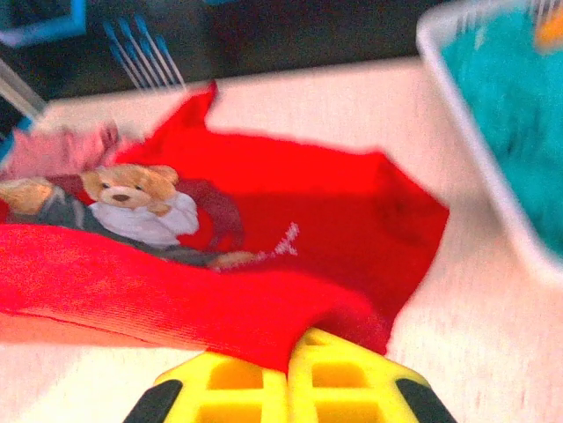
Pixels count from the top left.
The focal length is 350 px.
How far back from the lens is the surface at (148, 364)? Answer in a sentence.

From where the picture was taken, the surface at (148, 364) is about 37.5 centimetres away.

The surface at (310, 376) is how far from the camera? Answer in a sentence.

The distance between the lens and the surface at (310, 376) is 6.5 centimetres.

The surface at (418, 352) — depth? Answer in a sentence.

Along the camera's viewing axis, the surface at (418, 352) is 30.9 centimetres out.

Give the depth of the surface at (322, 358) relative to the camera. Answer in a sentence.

The surface at (322, 358) sits 7.1 centimetres from the camera.

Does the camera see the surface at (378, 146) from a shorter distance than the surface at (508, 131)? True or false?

False.

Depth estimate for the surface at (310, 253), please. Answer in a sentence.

The distance from the camera to the surface at (310, 253) comes out to 37.6 centimetres.

